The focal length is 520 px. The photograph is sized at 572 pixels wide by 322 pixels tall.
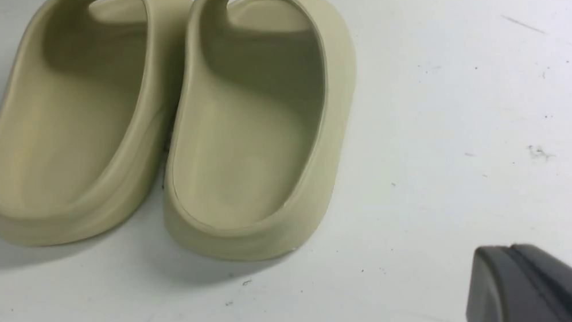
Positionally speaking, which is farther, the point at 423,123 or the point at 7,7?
the point at 7,7

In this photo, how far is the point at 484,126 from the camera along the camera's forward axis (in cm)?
31.0

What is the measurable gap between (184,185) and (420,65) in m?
0.19

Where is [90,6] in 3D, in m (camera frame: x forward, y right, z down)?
(0.356, -0.131, -0.104)

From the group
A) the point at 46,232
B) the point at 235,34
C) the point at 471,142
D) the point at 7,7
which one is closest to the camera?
the point at 46,232

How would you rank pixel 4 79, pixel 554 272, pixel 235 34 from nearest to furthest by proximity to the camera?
pixel 554 272 < pixel 235 34 < pixel 4 79

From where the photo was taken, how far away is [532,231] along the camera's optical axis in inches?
9.96

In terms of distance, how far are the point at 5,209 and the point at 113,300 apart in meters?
0.07

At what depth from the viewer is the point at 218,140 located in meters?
0.30

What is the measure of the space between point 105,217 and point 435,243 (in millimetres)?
167

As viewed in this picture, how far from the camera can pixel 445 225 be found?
0.855 feet

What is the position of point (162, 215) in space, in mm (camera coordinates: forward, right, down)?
(285, -67, 30)

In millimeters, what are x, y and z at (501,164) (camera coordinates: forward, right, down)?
(287, 120, 2)

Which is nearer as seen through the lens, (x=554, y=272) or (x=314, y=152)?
(x=554, y=272)

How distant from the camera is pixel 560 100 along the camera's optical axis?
320 millimetres

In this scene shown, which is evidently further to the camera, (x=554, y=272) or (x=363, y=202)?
(x=363, y=202)

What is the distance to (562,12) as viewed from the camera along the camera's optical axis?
392 mm

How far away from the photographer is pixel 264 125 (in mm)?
307

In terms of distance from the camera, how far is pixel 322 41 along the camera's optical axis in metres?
0.29

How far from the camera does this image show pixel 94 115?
1.077 feet

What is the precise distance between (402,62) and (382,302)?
0.19 meters

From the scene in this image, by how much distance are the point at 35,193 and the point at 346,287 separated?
172 mm
